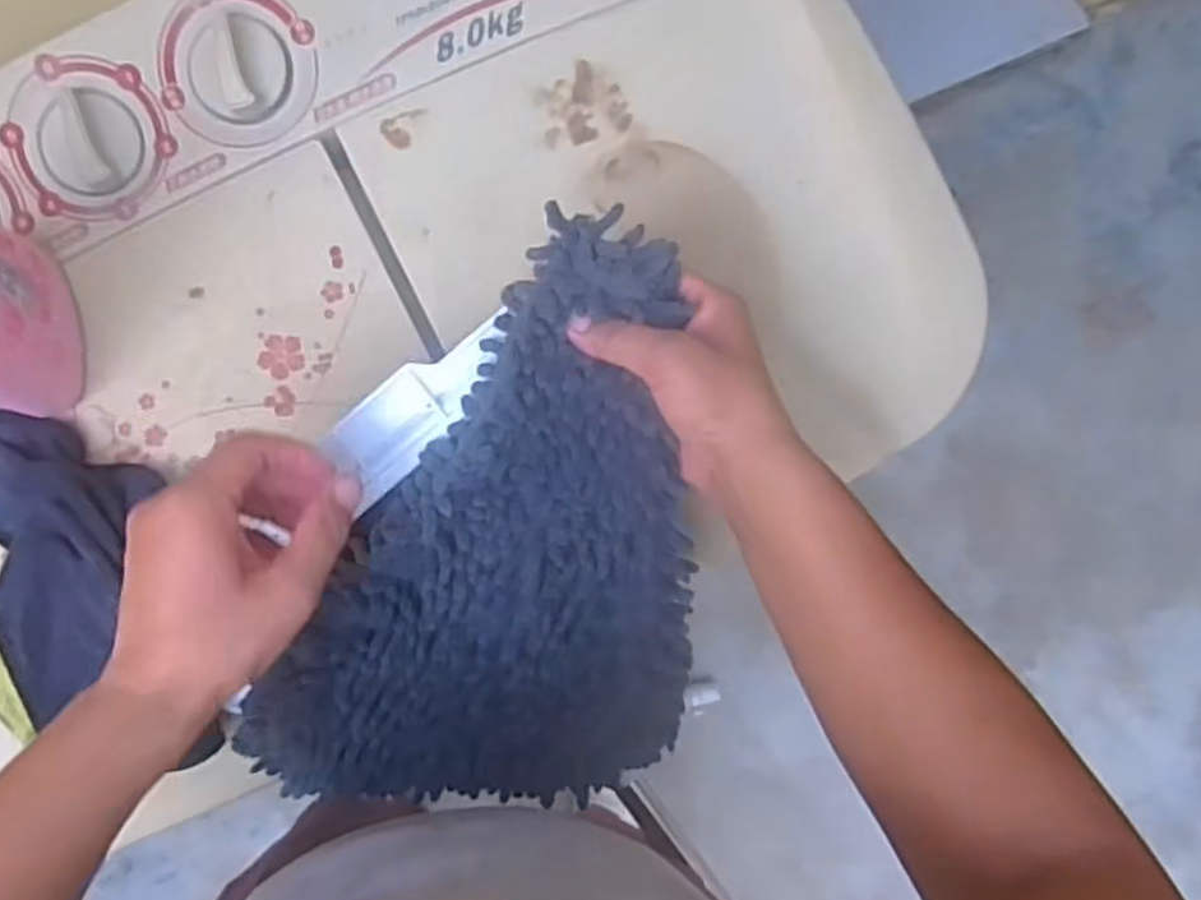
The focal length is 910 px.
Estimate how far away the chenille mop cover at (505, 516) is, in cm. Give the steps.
Edges: (660, 239), (313, 797)
Actual size ~ 31.9 cm
Size in pixels = sqrt((660 - 313)**2 + (797 - 239)**2) = 657 px
Depth = focal length * actual size / size in pixels = 910 * 31.9 / 657 = 44.2 cm
